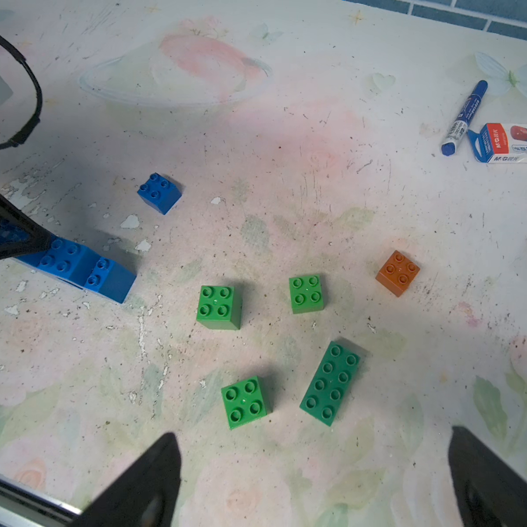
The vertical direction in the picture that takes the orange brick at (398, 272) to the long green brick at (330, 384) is down.
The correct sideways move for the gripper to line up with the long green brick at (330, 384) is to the right.
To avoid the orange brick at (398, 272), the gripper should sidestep left.
